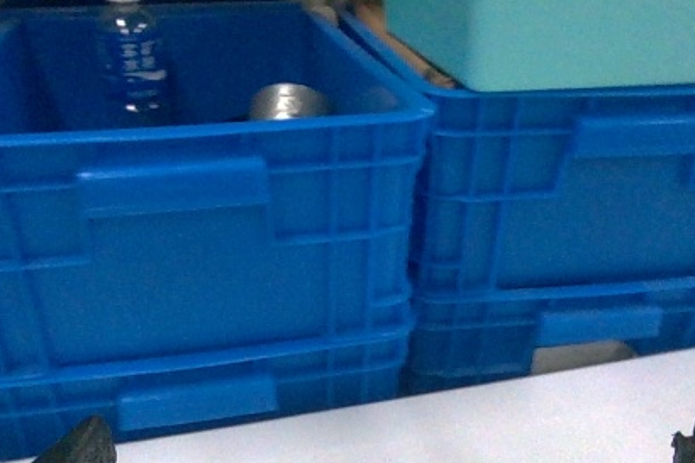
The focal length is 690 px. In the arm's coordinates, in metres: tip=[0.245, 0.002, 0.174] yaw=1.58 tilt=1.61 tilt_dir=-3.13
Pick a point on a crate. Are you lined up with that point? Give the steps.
Crate: at (517, 0)
Spot straight below the gripper: below the picture
Error right in the picture ≈ 0.100 m
Error up in the picture ≈ 0.371 m
Picture right, in the arm's axes = (cos(yaw), sin(yaw)) = (cos(1.58), sin(1.58)) = (-0.009, 1.000)
Picture up, in the arm's axes = (-sin(yaw), cos(yaw)) = (-1.000, -0.009)
Move = error right × picture right + error up × picture up = 0.100 × (-0.009, 1.000) + 0.371 × (-1.000, -0.009) = (-0.372, 0.097) m
Target = tip + move = (0.245, 0.002) + (-0.372, 0.097) = (-0.127, 0.099) m
Distance to move = √((-0.372)² + 0.097²) = 0.384 m
Lined up (within 0.02 m)? 0.384 ≥ 0.02, so no
